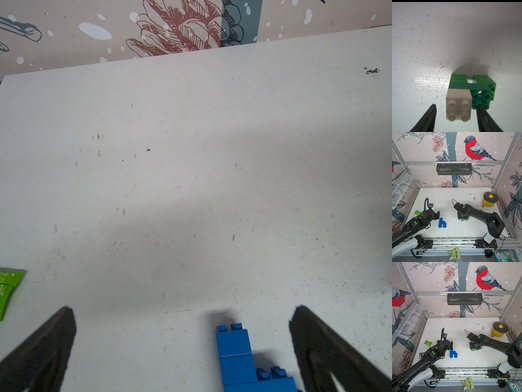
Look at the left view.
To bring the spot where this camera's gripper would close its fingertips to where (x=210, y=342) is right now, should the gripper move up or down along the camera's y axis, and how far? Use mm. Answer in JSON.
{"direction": "down", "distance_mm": 100}

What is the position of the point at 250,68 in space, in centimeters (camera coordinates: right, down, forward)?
(11.2, -25.0, 46.5)

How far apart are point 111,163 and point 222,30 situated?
0.40 metres

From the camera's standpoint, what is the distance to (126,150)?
0.36 meters

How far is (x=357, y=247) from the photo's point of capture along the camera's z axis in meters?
0.29

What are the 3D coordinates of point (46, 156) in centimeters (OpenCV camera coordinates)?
(-26.0, -6.4, 36.1)

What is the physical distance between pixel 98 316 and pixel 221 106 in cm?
36.6

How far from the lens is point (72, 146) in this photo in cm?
37.1

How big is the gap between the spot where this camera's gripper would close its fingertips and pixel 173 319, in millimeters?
179

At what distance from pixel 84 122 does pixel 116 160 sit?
11.3 centimetres

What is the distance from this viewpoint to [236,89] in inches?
17.13

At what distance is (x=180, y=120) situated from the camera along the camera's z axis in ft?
1.30

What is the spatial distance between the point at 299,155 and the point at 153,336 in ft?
1.04

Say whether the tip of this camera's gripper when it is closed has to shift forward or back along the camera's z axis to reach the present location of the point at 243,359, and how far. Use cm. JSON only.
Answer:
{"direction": "forward", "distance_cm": 11.6}

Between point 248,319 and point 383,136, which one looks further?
point 383,136

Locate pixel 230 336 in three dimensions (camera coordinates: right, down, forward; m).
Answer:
(0.032, 0.128, 0.220)

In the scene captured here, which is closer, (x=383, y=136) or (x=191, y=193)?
(x=191, y=193)

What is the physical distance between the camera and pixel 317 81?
1.454ft

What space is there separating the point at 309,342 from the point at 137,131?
0.37 metres

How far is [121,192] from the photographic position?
32.9 cm

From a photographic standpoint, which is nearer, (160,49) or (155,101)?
(155,101)

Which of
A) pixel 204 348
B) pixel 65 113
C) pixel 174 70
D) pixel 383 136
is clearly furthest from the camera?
pixel 174 70

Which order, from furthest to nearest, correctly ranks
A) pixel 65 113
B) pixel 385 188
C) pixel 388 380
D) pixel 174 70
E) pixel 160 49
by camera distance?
1. pixel 160 49
2. pixel 174 70
3. pixel 65 113
4. pixel 385 188
5. pixel 388 380

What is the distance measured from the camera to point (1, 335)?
9.52 inches

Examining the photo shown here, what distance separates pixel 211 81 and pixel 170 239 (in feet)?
1.04

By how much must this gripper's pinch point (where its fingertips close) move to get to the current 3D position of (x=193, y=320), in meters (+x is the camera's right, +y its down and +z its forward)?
(0.002, 0.084, 0.157)

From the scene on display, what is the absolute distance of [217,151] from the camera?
1.193ft
